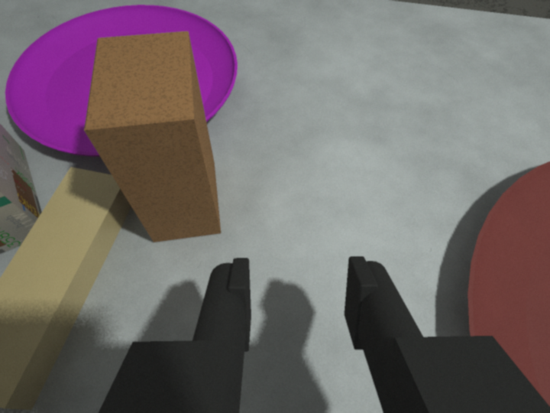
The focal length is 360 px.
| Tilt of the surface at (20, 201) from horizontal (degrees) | 90 |
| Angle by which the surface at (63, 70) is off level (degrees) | 0 |
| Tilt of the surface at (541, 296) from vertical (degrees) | 90 |
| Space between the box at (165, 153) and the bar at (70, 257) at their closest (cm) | 1.1 |
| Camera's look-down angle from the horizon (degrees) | 59 |
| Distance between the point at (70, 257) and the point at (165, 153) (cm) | 8.1 |
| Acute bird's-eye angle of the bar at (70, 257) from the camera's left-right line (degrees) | 78 |
